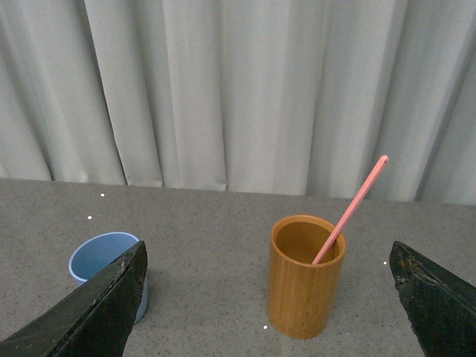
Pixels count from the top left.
what's the forward distance to the cup @ (301, 286) from the fingertips along the tool axis Around 13.9 cm forward.
sideways and vertical correction to aim the gripper at the cup @ (301, 286)? Go 5.8 cm right and 18.2 cm down.
